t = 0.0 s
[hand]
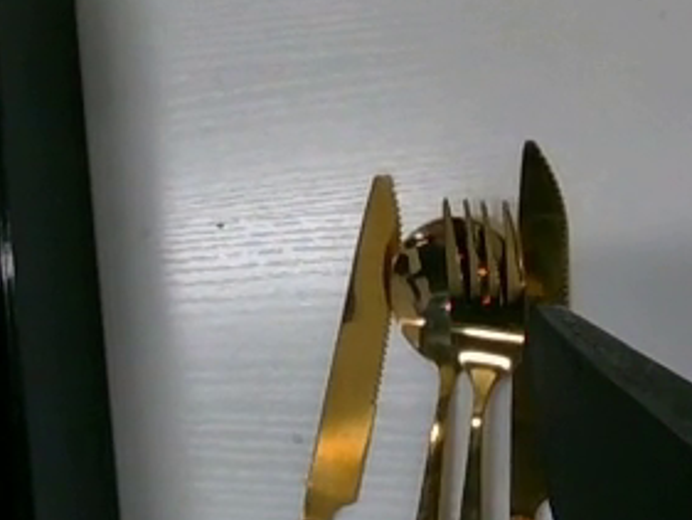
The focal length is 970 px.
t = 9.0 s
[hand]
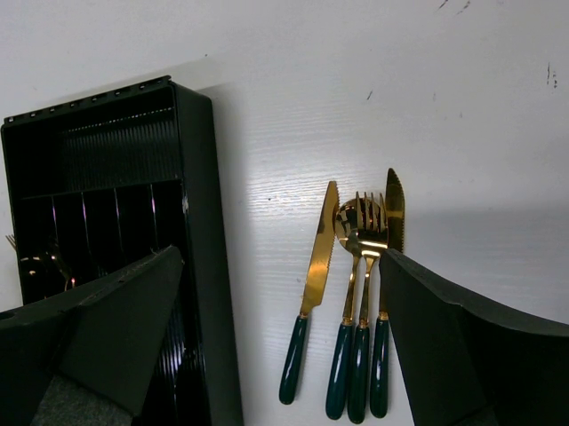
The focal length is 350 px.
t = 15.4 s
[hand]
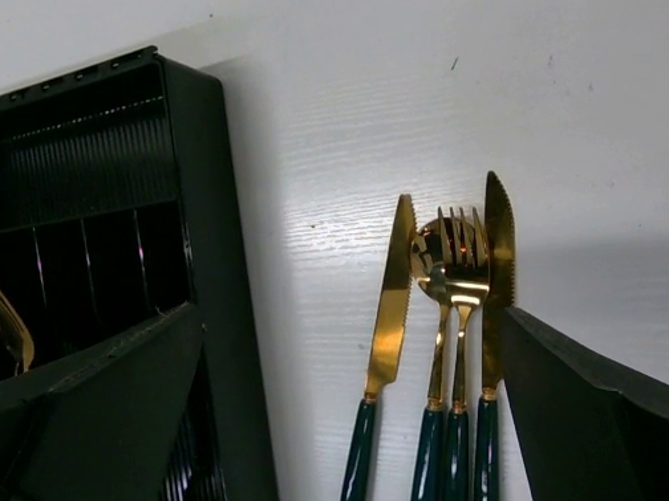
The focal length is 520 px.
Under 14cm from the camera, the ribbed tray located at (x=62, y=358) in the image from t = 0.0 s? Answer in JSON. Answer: {"estimate": false}
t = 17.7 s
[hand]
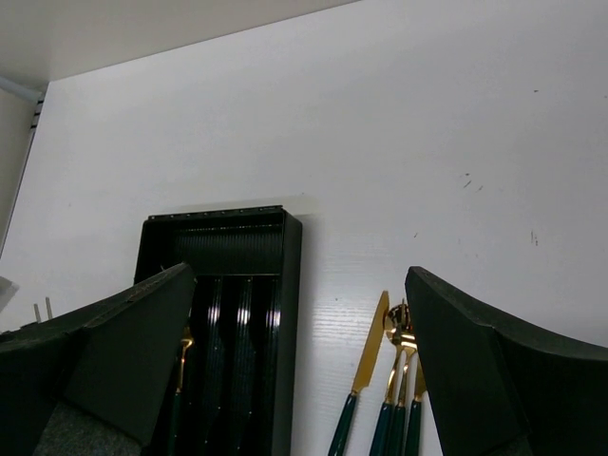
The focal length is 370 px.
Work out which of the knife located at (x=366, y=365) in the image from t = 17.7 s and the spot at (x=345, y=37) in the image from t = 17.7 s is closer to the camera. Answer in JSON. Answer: {"estimate": "knife located at (x=366, y=365) in the image from t = 17.7 s"}
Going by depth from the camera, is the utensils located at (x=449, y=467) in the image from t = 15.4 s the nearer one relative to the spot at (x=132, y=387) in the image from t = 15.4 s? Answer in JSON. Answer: {"estimate": false}
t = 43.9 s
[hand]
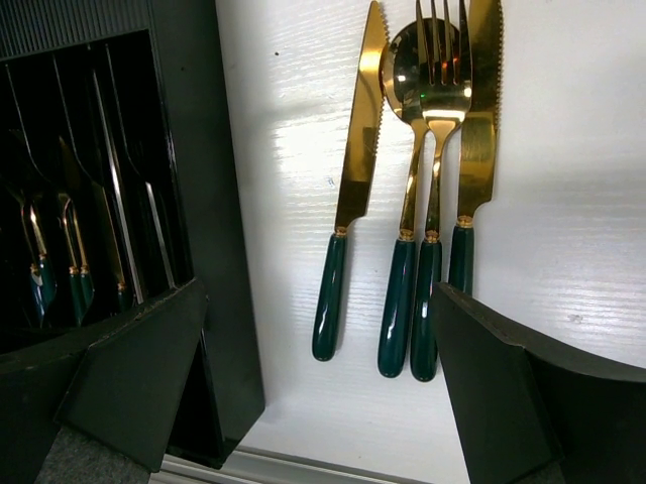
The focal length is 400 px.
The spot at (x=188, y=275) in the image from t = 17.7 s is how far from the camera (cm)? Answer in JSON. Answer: {"estimate_cm": 14.7}
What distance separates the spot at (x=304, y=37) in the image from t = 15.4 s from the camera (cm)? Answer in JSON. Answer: {"estimate_cm": 29.6}
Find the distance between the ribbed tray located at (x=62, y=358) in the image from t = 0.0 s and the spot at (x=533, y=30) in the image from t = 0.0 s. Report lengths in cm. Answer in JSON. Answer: {"estimate_cm": 17.9}
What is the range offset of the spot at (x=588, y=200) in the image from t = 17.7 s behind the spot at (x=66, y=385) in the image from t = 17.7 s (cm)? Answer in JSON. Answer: {"estimate_cm": 29.4}
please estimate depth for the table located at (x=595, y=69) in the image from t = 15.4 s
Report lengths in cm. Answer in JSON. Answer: {"estimate_cm": 23.7}
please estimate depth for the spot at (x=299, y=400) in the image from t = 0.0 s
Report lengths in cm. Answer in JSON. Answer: {"estimate_cm": 31.6}
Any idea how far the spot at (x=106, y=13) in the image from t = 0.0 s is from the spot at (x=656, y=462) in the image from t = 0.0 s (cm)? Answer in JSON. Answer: {"estimate_cm": 27.7}
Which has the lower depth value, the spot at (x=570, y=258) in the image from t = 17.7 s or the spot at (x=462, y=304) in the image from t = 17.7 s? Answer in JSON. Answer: {"estimate": "spot at (x=462, y=304) in the image from t = 17.7 s"}
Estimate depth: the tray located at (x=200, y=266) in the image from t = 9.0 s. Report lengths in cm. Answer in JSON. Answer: {"estimate_cm": 28.0}
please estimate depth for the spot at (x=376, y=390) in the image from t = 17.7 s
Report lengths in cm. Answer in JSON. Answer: {"estimate_cm": 39.3}
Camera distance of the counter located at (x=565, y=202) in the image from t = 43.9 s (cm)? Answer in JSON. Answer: {"estimate_cm": 18.0}
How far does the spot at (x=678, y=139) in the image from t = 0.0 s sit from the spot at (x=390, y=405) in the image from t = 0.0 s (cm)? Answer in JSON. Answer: {"estimate_cm": 11.7}
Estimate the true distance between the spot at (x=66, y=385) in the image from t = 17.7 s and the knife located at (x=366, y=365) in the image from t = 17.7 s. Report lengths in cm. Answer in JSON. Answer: {"estimate_cm": 36.5}
